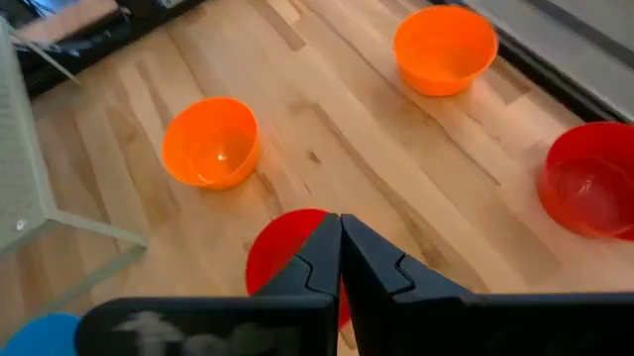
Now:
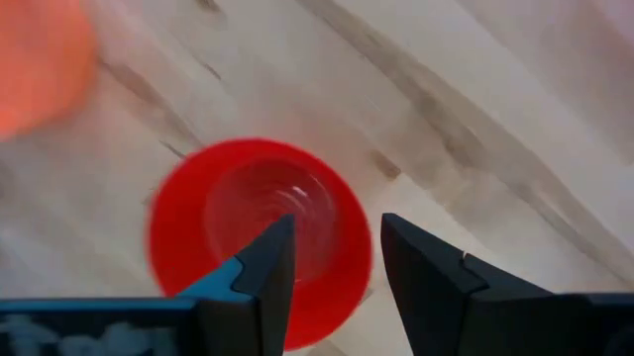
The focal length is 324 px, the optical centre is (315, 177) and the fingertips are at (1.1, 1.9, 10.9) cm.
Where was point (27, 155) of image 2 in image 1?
[196, 206]
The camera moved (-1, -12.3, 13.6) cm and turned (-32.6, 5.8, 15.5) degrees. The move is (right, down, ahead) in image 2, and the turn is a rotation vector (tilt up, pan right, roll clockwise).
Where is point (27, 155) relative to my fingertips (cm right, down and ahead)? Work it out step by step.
Same point in image 1: (196, 206)
Lens distortion: small
With the camera's turn undone = (196, 206) rotated by (32.6, -5.8, -15.5) degrees = (130, 51)
Parallax in y = 51 - 155 = -104 px
Pixels from centre = 51 - 177 = -126 px
Depth = (focal length · move down - pixels from centre · move ahead) / parallax = (324 · (-12.3) - (-126) · 13.6) / (-104) = (-3985.2 - (-1713.6)) / (-104) = -2271.6 / (-104) = 21.8 cm
Right of the camera ≈ -19.7 cm
Down from the camera ≈ -1.5 cm
Offset = (right, down, depth) - fingertips = (-19.7, -1.5, 21.8) - (1.1, 1.9, 10.9) = (-20.8, -3.4, 10.9) cm
Between the fingers? no
